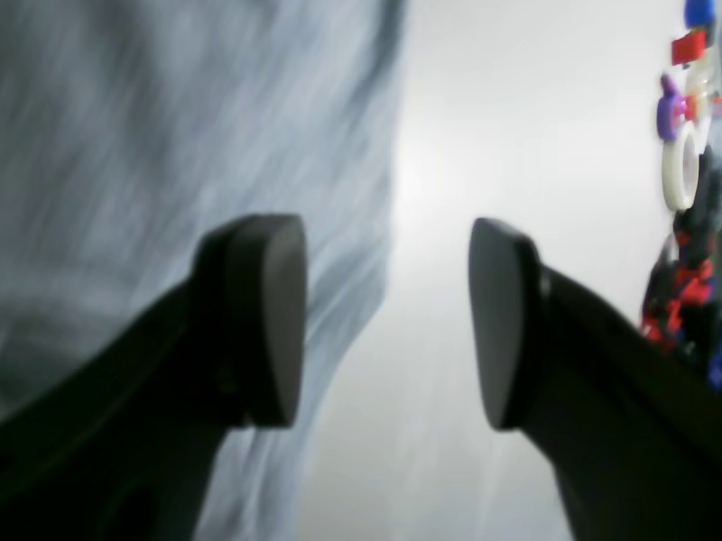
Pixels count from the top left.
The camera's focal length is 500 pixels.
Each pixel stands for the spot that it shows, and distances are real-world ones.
Now find how far pixel <261, 42> is from pixel <153, 295>. Approximately 10.4 cm.
Distance of pixel <141, 108> from the lens? Somewhere near 16.3 cm.
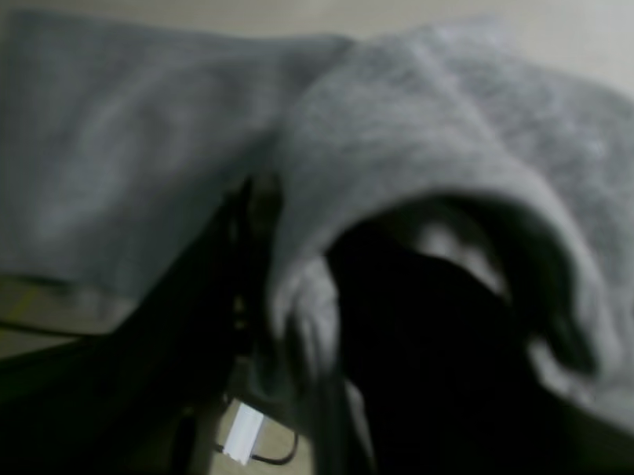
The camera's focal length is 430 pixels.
Now find how far pixel <8, 16> is from pixel <354, 34>. Approximately 24.2 cm.
Distance of pixel <492, 19> from the lens? Somewhere near 23.7 cm.
